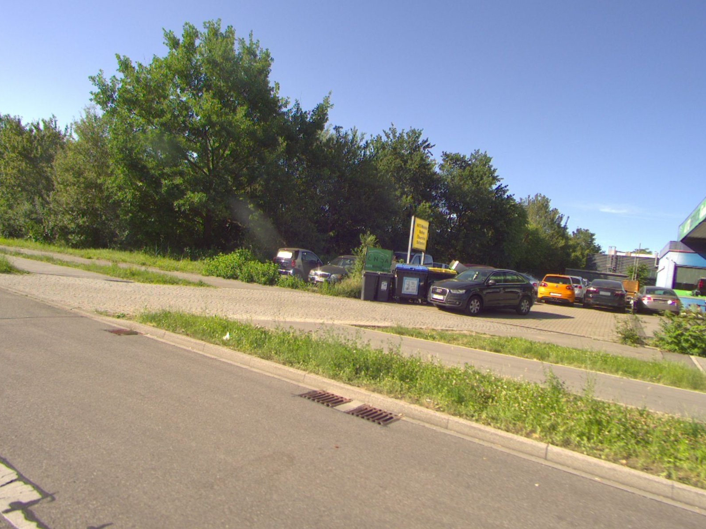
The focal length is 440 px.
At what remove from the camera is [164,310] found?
32.3 ft

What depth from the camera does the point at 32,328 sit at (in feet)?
22.4

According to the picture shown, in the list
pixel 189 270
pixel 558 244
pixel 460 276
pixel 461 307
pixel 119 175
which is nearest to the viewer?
pixel 461 307

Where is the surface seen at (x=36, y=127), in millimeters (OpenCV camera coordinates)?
(-20477, -8508, 28398)

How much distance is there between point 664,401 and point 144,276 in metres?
15.2

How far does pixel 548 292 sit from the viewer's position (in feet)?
71.5

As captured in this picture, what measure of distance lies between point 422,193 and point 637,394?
31.3 m

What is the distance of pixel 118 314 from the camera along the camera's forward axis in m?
9.07

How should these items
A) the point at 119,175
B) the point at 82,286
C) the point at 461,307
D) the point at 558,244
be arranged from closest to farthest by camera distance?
the point at 82,286 → the point at 461,307 → the point at 119,175 → the point at 558,244

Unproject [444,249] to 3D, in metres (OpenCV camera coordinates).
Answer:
(8.01, -1.24, 38.35)

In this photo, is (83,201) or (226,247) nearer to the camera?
(83,201)

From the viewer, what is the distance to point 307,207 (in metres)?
25.4

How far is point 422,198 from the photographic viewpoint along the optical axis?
37.6 m

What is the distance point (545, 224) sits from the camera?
53982 millimetres

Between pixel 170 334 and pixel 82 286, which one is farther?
pixel 82 286

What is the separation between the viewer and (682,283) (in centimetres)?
2885

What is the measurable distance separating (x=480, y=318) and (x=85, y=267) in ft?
48.4

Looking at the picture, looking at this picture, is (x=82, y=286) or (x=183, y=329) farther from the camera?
(x=82, y=286)

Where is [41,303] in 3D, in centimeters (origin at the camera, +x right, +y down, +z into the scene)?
(-671, 82, 934)

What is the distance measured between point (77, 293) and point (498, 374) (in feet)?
33.4

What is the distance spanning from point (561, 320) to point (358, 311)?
7.78 meters

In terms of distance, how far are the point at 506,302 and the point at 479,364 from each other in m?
8.50

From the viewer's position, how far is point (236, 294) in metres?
13.9
